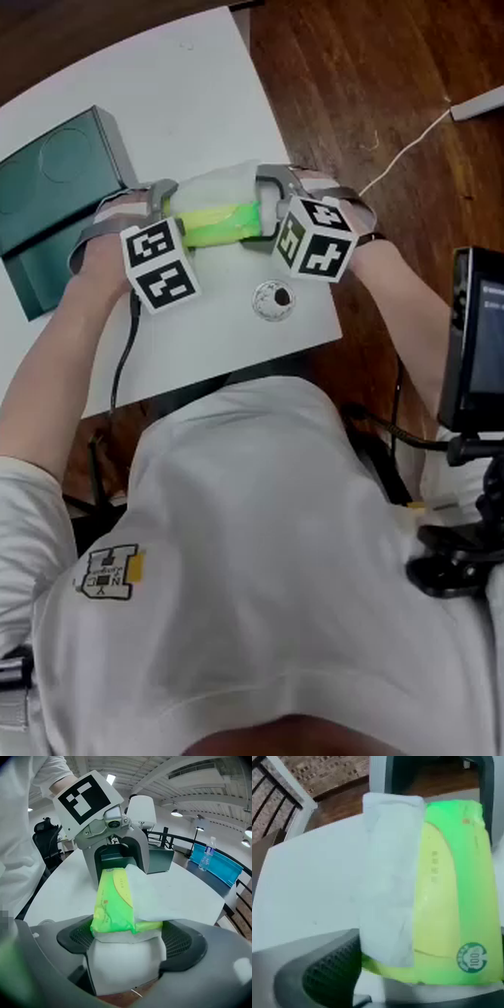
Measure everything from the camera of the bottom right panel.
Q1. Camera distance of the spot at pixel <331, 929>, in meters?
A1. About 0.171m

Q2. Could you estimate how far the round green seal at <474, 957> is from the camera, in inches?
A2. About 3.0in

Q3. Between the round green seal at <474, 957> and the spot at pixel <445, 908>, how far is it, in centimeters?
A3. About 3.7cm

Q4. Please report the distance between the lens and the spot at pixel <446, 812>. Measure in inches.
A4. About 3.5in

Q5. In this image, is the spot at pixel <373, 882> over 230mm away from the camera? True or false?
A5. False

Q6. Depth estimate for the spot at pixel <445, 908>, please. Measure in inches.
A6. About 3.6in

